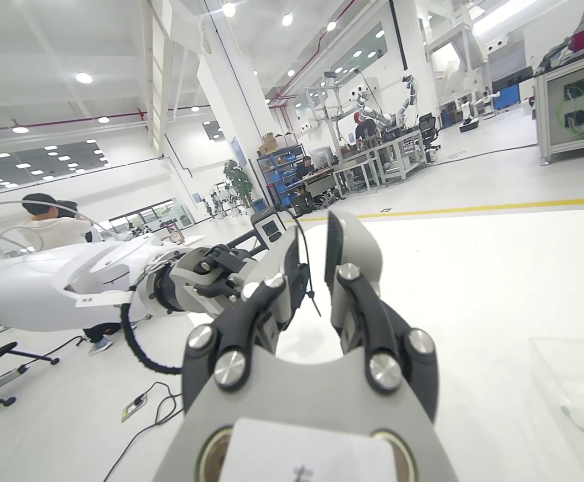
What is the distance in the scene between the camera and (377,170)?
4191mm

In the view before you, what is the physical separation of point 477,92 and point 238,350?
7423 millimetres

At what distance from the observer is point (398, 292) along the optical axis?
0.356 m

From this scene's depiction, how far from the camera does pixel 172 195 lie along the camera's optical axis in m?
6.625

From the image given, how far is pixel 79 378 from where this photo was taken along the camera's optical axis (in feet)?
5.775

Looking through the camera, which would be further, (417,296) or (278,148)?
(278,148)

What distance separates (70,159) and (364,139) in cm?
777.7

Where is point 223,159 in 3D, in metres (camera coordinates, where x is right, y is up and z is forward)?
(-2.822, 2.182, 6.665)

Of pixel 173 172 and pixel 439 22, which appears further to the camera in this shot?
pixel 173 172

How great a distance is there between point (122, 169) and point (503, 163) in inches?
348.13

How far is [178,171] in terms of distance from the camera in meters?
6.556

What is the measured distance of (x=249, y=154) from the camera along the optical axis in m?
4.788

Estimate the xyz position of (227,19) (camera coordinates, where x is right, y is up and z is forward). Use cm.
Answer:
(-175.3, 438.5, 434.5)

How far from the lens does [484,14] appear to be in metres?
4.762

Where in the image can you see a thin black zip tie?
(311, 295)

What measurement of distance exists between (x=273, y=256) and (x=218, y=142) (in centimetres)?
786.2

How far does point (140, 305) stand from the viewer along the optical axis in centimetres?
20.9

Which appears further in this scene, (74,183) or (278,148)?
(74,183)
